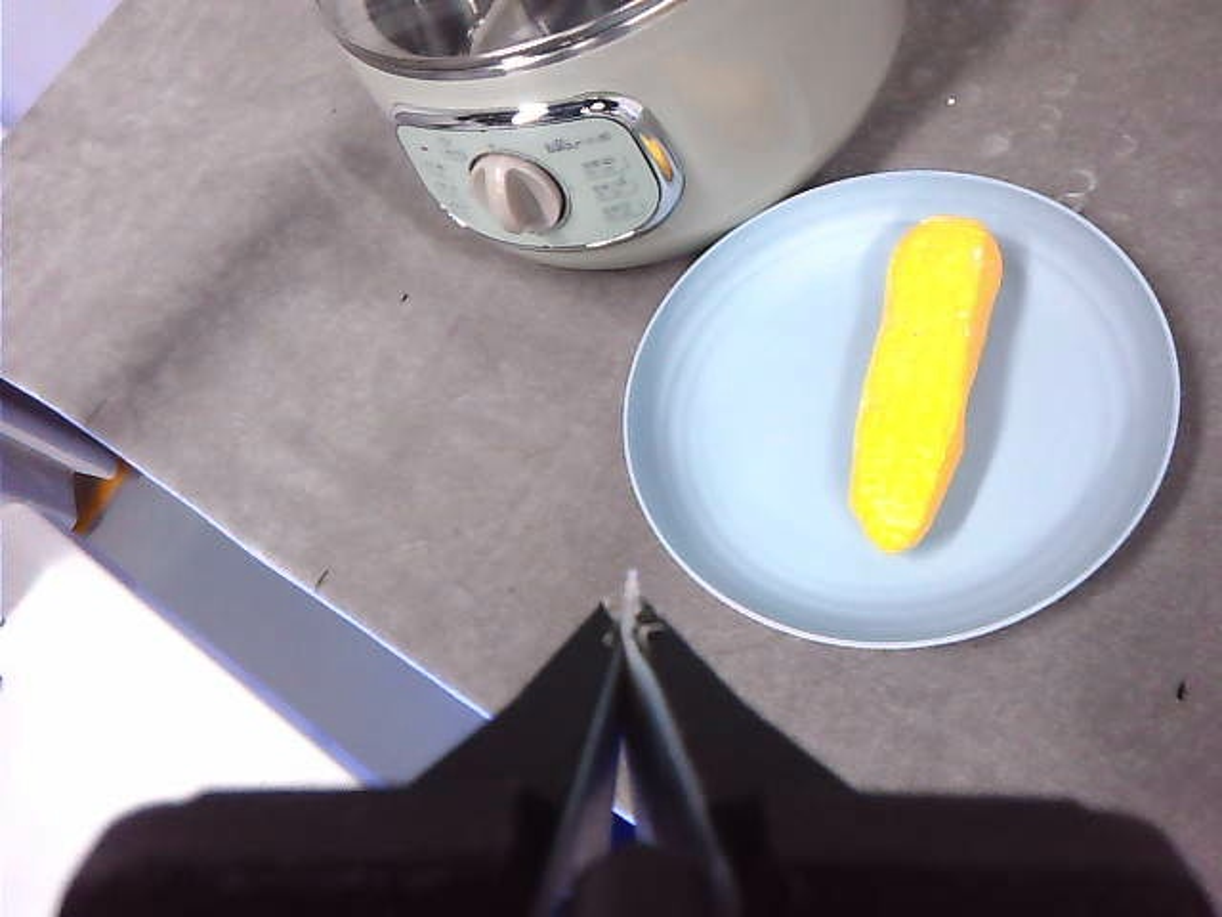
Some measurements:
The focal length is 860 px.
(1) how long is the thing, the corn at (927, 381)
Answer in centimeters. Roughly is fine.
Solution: 13 cm
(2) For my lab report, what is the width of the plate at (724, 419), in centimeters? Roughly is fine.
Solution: 20 cm
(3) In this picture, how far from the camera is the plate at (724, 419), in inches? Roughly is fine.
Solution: 14 in
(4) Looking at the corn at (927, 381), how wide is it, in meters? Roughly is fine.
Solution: 0.04 m
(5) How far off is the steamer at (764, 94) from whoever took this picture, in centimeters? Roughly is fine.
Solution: 33 cm
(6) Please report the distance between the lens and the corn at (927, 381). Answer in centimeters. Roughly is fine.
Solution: 31 cm
